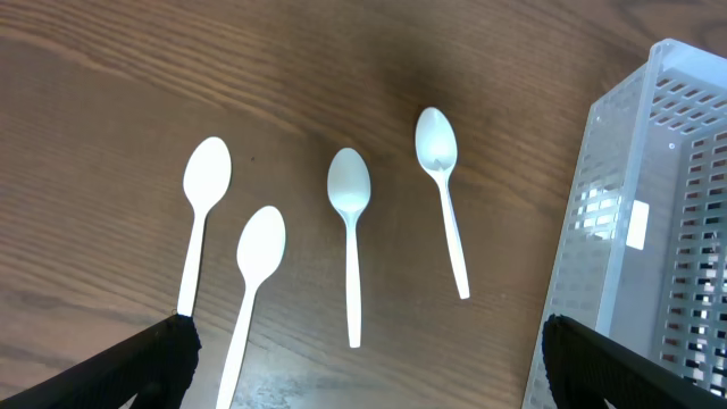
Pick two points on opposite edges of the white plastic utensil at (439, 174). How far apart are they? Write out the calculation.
True size ≈ 15.8 cm
Endpoints: (430, 107), (455, 282)
Size in the image = √((455 - 430)² + (282 - 107)²) = 177 px
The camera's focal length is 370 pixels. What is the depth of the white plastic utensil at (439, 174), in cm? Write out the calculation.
Depth = focal length · true size / size in the image = 370 · 15.8 / 177 = 33.0 cm
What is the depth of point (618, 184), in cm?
26.8
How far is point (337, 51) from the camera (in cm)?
34.6
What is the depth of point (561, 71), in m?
0.367
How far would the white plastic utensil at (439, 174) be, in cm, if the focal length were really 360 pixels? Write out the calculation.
Depth = focal length · true size / size in the image = 360 · 15.8 / 177 = 32.1 cm
